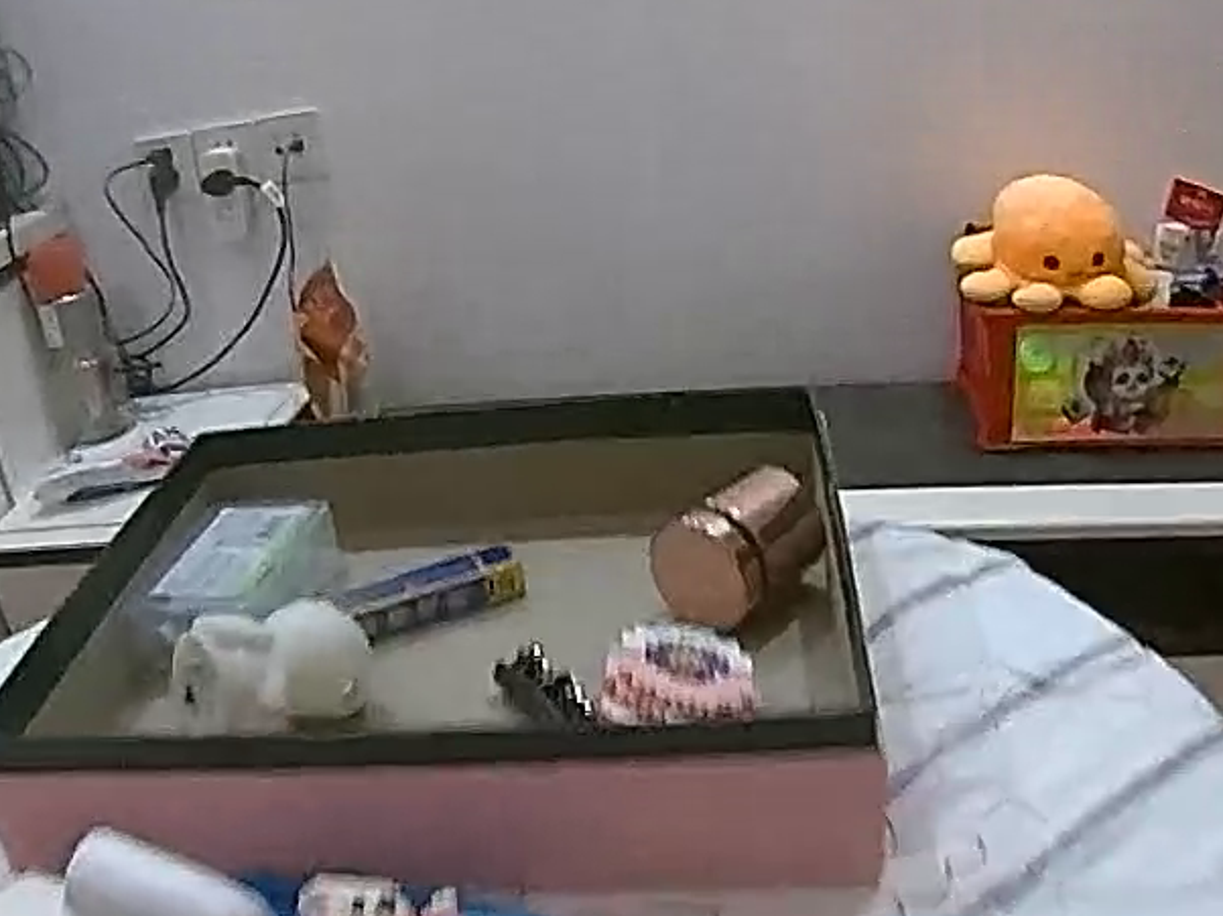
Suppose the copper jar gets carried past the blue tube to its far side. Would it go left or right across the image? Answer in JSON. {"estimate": "left"}
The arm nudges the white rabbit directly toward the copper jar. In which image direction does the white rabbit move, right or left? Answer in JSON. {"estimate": "right"}
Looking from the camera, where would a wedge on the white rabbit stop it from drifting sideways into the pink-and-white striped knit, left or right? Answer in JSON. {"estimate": "right"}
